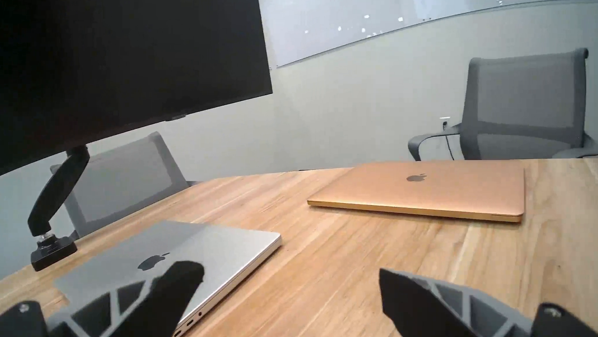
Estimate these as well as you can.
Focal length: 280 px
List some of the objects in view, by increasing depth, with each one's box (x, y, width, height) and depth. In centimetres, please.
- gold laptop: [308, 160, 217, 62], 33.9 cm
- gray mesh office chair: [64, 132, 124, 105], 106.2 cm

